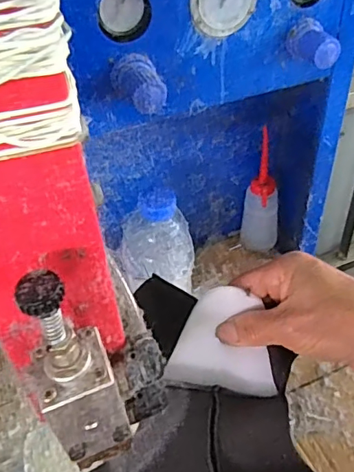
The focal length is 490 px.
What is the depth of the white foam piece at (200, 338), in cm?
35.2
